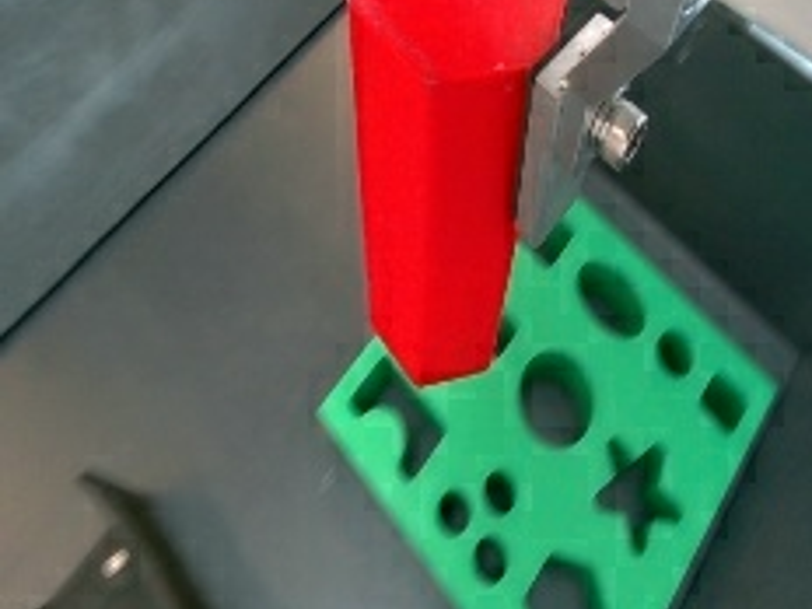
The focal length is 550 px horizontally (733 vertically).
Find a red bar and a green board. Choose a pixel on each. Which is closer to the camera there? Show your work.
Red bar: pixel (453, 19), depth: about 11.9 cm
Green board: pixel (565, 495), depth: about 36.0 cm
Comparison: 11.9 < 36.0
Closer: red bar
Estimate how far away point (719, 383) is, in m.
0.39
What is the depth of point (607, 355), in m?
0.39
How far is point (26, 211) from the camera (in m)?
0.46
